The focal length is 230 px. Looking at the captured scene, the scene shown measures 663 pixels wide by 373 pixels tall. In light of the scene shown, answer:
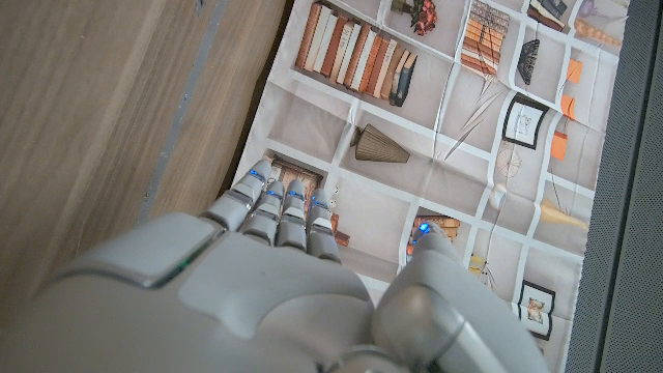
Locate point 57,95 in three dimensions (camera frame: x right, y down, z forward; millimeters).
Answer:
(-159, -53, 136)

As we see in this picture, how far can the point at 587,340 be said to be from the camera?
38.09 inches

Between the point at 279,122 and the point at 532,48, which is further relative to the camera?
the point at 532,48

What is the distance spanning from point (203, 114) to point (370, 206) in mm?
356

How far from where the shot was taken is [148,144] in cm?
22.3

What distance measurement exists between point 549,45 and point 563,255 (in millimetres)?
495

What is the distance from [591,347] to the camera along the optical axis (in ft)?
3.156

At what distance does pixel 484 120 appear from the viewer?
55.1 centimetres

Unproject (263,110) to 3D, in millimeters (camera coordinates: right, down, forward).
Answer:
(-129, -153, 466)

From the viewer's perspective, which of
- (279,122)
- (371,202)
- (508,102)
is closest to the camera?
(279,122)

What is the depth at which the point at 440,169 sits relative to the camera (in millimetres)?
529

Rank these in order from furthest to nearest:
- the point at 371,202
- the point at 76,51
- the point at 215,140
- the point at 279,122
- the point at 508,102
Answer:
the point at 508,102
the point at 371,202
the point at 279,122
the point at 215,140
the point at 76,51

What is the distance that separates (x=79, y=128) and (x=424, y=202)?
0.545 meters

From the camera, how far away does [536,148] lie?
56.8 cm

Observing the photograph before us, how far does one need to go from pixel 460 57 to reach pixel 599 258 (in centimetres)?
109.6

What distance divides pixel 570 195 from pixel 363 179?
0.533m

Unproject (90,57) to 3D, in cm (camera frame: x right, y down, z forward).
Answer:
(-15.1, -7.9, 14.7)

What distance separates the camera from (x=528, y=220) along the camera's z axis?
55.5cm

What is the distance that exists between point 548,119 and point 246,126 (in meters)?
0.731

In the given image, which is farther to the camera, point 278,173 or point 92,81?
point 278,173

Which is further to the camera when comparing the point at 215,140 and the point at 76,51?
the point at 215,140

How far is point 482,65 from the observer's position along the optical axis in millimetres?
554

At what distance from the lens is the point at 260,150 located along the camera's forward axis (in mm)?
470
